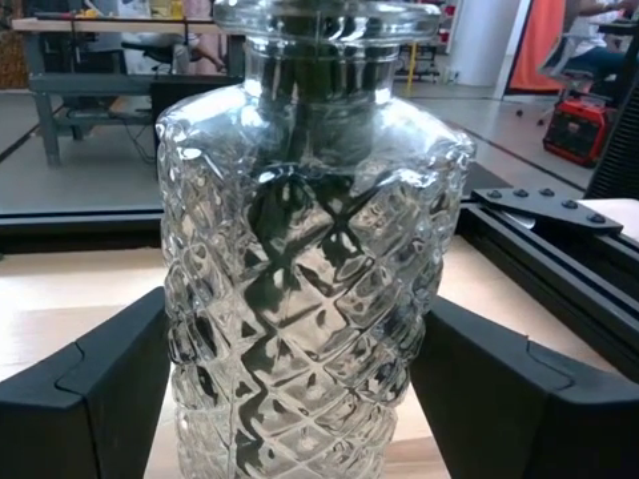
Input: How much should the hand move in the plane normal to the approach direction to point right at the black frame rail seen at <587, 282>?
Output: right: 15.4 cm and down: 4.2 cm
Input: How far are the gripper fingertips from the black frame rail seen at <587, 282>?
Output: 18.5 cm
